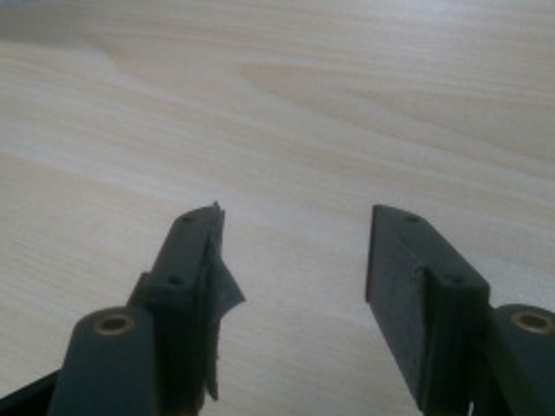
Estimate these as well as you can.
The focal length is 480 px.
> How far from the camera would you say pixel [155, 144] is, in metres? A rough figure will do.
I'd say 0.19 m.
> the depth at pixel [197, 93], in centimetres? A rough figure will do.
20 cm.
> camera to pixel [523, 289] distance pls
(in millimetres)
The camera is 142 mm from pixel [523, 289].
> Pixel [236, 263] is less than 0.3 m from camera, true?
yes
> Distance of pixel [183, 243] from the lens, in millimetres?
I'd say 86 mm.
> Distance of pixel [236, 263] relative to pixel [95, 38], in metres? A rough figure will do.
About 0.14 m, straight-line.
